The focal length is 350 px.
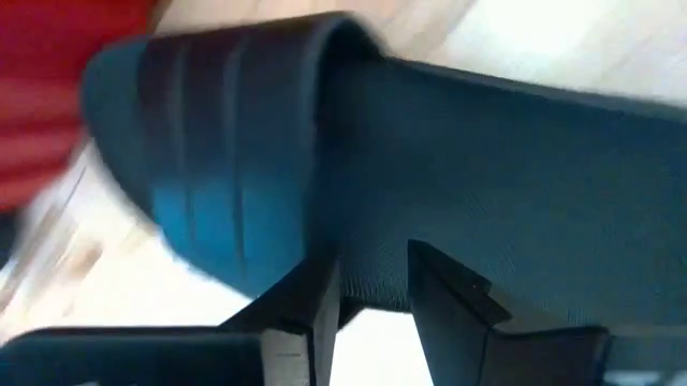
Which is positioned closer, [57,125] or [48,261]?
[57,125]

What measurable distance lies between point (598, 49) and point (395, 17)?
0.070 m

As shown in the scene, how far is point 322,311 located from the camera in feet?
0.223

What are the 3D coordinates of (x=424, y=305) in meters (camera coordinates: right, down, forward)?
(0.020, 0.027, 0.087)

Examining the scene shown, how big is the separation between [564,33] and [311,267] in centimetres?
11.5

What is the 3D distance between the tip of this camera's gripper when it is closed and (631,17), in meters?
0.112

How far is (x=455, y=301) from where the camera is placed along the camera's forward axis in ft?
0.228

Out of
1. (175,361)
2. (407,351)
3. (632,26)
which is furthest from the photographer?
(407,351)

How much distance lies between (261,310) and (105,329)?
30 millimetres

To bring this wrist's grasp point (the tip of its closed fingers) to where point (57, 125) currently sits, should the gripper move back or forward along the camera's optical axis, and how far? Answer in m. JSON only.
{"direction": "forward", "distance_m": 0.062}

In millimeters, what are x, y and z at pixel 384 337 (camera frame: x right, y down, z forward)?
(19, 70, 171)

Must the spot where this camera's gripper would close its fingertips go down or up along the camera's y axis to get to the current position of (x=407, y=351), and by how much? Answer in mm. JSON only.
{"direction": "down", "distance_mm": 57}

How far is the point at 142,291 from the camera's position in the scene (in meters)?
0.216

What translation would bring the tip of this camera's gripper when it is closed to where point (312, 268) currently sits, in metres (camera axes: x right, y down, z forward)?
(-0.018, -0.002, -0.028)

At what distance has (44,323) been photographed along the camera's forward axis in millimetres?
253

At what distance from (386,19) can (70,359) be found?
0.135m

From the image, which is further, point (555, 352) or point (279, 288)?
point (279, 288)

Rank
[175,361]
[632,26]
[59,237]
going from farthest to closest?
[59,237] > [632,26] > [175,361]

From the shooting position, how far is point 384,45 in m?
0.136

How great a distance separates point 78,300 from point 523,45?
30.0cm

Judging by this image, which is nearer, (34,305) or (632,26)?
(632,26)

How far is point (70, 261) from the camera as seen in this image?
0.745ft

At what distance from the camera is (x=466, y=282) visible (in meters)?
0.075

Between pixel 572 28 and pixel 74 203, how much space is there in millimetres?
267

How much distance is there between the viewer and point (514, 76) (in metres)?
0.125

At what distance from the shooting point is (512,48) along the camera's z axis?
0.402 ft

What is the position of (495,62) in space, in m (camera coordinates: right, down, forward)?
(0.054, -0.048, 0.125)
